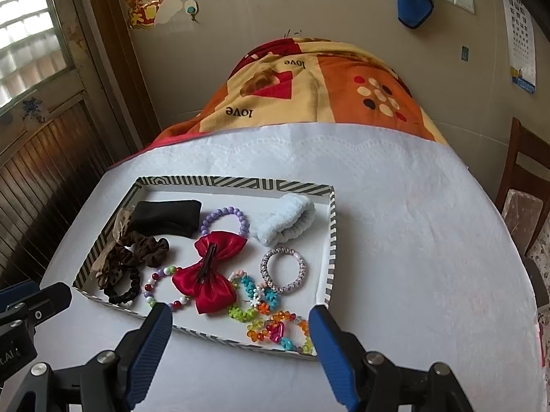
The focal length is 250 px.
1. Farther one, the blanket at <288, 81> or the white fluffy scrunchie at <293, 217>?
blanket
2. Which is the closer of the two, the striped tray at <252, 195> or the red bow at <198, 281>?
red bow
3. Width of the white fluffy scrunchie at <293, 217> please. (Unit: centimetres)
5
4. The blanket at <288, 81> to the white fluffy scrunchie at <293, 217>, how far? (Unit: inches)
14
